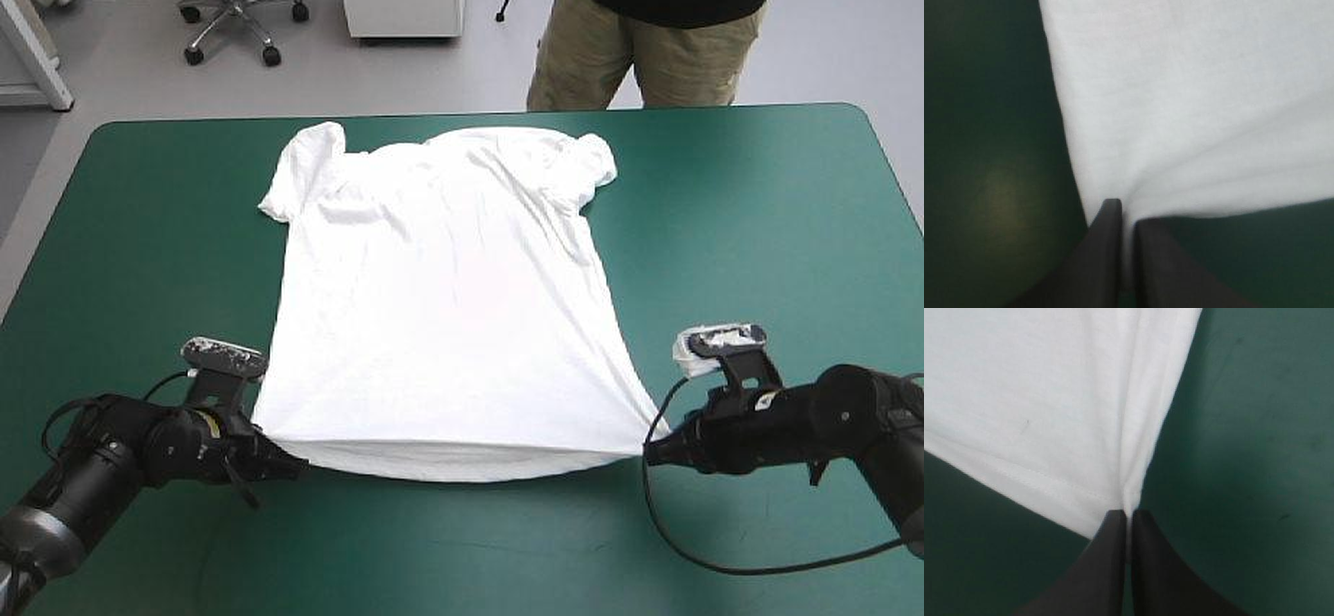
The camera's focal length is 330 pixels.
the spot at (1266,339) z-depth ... 17.4 centimetres
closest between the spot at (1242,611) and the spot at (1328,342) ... the spot at (1242,611)
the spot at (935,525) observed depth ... 23.2 centimetres
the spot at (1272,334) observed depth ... 17.4 centimetres
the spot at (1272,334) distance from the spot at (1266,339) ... 0.4 centimetres
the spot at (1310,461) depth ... 16.8 centimetres
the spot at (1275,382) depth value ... 17.4 centimetres
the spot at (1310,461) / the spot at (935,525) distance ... 23.6 centimetres
